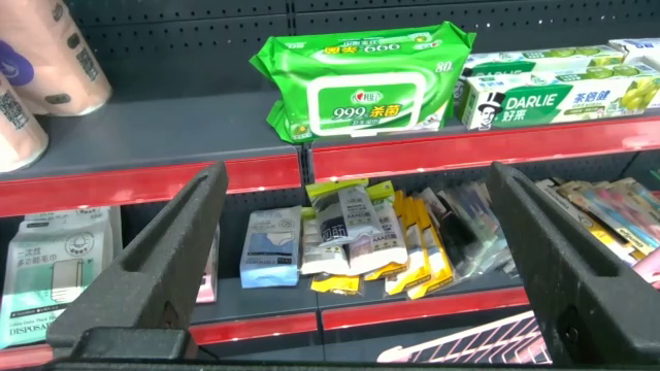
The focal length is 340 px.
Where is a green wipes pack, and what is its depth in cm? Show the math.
Pixel: (360, 88)
Edge pixels: (280, 90), (460, 74)
Apparent size = √((460 − 280)² + (90 − 74)²) = 181 px
Actual size ≈ 18.1 cm
Distance = focal length × actual size / apparent size = 340 × 18.1 / 181 = 34.0 cm
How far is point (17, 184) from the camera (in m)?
0.354
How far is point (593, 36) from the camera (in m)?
0.591
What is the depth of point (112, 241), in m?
0.715
